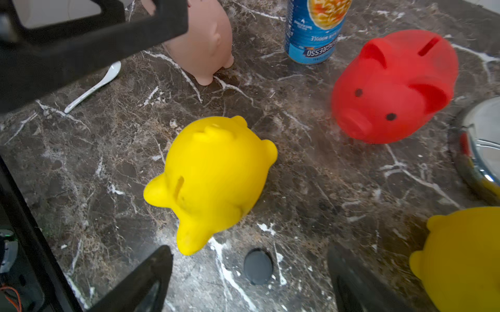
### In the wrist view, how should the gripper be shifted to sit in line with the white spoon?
Move 28.3 centimeters to the left and 5.1 centimeters up to align with the white spoon.

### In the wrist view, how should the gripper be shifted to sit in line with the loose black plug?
Move 1.0 centimeters to the right and 11.2 centimeters down to align with the loose black plug.

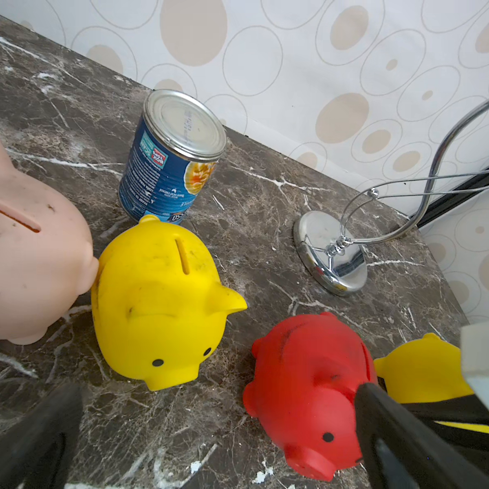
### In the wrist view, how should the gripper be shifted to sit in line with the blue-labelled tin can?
Move 4.0 centimeters to the left and 3.9 centimeters up to align with the blue-labelled tin can.

